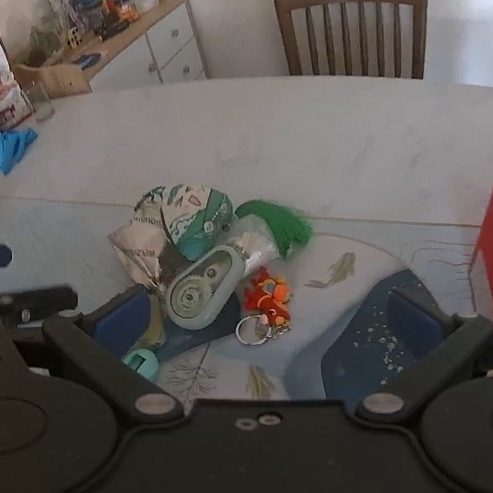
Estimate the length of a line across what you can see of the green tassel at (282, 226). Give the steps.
Physical size ≈ 6.2 cm
Opposite edges: (254, 200), (302, 245)
Size in pixels = sqrt((302 - 254)^2 + (245 - 200)^2) = 66 px
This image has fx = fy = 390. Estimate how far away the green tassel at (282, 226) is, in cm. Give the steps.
Distance = focal length * physical size / size in pixels = 390 * 6.2 / 66 = 36.6 cm
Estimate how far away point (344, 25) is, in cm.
107.7
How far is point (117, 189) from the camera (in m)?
0.47
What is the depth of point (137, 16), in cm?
103.0
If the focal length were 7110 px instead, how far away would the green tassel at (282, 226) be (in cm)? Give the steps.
Distance = focal length * physical size / size in pixels = 7110 * 6.2 / 66 = 667.9 cm
